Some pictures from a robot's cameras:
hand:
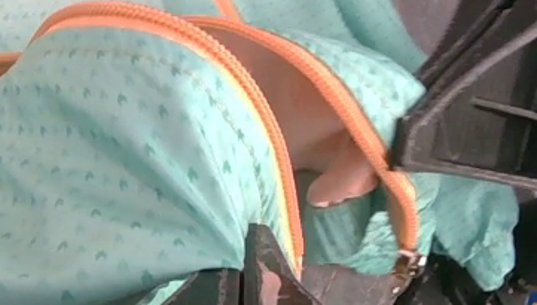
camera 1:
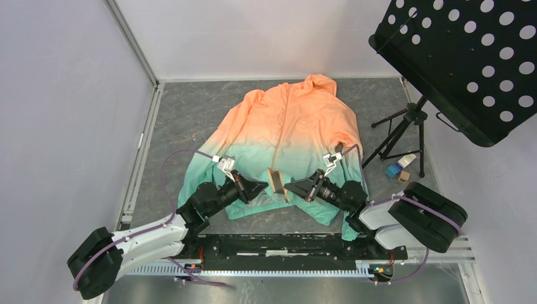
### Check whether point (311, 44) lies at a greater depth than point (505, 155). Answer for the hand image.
nope

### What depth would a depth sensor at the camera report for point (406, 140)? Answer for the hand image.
Point (406, 140) sits about 18.6 cm away.

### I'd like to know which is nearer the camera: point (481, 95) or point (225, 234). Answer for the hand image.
Point (225, 234), it seems.

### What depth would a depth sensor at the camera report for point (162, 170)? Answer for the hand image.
12.6 cm.

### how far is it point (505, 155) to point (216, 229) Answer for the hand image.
13.9 cm

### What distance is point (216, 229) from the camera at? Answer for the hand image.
Close to 12.4 cm.

